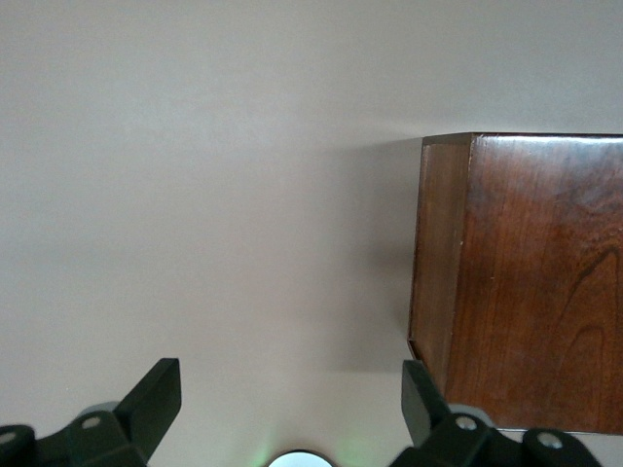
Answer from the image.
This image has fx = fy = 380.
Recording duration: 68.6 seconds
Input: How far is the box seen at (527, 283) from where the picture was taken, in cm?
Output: 40.6 cm
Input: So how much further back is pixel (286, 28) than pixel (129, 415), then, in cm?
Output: 44.0 cm
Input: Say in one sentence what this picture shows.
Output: A glossy brown box-like object stands at the right against a plain pale surface, with two black gripper fingers and a bright rounded shape along the bottom edge.
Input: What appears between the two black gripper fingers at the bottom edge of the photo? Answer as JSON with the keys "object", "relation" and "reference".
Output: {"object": "bright white rounded shape", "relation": "between", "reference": "two black gripper fingers"}
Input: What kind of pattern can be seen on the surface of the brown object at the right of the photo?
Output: Wood grain
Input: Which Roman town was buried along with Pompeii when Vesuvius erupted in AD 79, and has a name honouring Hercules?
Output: Herculaneum
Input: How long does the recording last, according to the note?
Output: The recording lasts 68.6 seconds.
